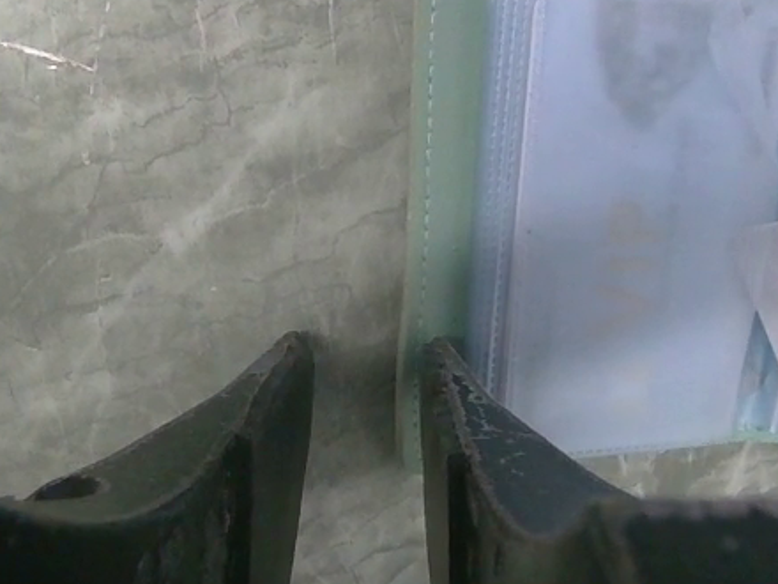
The approach-axis offset between the TCP and the card holder at pixel 451,98 is 0.035 m.
For the fingers to line up with the card holder at pixel 451,98, the hand should shift 0.016 m right.
